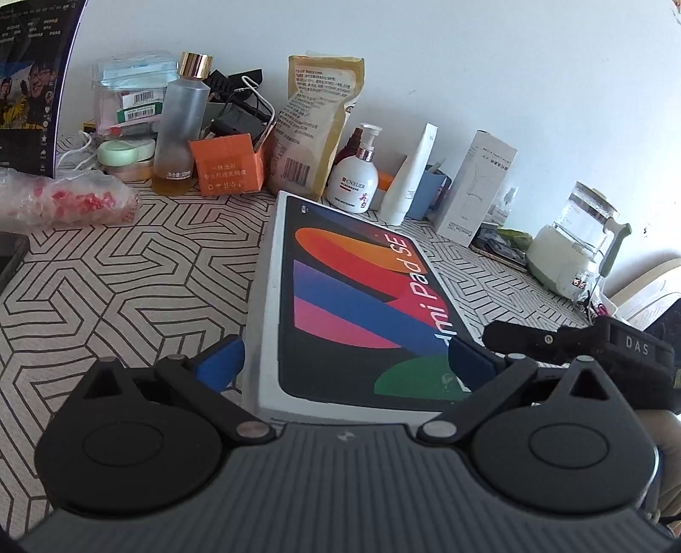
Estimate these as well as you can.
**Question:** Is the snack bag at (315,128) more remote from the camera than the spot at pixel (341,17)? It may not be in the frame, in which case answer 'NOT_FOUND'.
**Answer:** No.

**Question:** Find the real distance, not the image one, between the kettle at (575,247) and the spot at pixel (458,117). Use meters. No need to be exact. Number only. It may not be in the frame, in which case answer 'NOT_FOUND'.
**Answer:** 0.36

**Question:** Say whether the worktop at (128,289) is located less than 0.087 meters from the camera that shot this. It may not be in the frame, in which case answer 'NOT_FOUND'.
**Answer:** No.

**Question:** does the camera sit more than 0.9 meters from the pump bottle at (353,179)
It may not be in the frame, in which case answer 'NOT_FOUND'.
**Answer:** No.

